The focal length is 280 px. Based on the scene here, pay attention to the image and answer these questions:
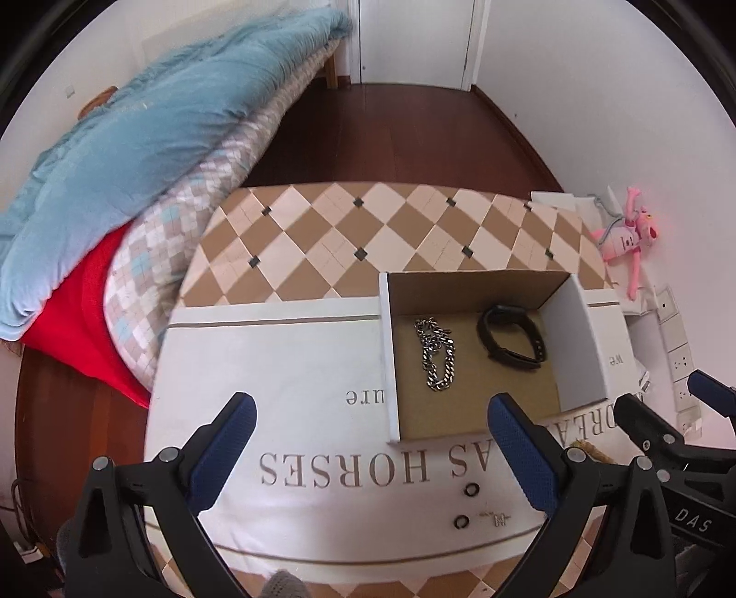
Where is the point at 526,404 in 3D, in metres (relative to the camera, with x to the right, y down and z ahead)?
(0.146, 0.086, 0.225)

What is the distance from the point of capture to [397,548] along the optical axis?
0.172 metres

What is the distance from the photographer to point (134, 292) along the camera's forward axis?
0.861ft

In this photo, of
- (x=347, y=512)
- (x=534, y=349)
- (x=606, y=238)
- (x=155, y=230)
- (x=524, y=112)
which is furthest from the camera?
(x=524, y=112)

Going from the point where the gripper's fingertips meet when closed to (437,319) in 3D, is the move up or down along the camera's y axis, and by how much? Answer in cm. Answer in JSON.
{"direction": "up", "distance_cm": 2.8}

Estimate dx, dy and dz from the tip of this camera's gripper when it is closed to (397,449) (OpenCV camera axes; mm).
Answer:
(23, 78, 83)

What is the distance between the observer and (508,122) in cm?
126.6

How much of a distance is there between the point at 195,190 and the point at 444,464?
489 mm

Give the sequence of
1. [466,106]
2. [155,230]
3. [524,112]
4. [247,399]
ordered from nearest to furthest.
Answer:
[247,399] → [155,230] → [524,112] → [466,106]

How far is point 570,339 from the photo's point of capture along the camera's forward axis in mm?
213

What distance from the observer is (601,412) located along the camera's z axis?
21.5 cm

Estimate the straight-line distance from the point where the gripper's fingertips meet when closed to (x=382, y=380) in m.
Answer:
0.113

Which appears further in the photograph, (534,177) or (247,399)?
(534,177)

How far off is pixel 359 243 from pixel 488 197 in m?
0.201

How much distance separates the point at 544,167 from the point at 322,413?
4.674 ft

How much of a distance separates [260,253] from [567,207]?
0.877 metres

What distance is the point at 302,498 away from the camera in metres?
0.192

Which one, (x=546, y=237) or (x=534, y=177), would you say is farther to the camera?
(x=534, y=177)

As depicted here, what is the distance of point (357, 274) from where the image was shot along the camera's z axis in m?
0.289

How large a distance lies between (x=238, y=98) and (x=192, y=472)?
1.847 ft

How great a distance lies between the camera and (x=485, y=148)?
3.919ft

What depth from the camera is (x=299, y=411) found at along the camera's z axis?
0.745ft

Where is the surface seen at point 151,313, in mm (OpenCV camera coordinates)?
(-271, 1, 273)

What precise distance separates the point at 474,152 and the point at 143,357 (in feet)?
4.828

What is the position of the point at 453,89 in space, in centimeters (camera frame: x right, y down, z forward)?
(65.3, -174.9, 163.1)

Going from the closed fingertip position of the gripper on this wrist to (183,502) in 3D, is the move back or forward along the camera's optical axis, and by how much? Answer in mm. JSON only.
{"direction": "back", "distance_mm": 85}

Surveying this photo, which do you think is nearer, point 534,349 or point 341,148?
point 534,349
